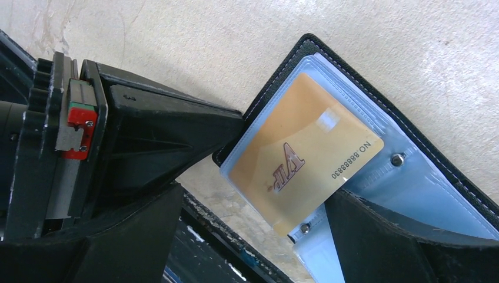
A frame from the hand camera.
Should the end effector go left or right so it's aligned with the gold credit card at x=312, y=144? Right
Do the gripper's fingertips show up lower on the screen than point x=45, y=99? Yes
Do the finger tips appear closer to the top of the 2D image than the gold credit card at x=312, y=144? No
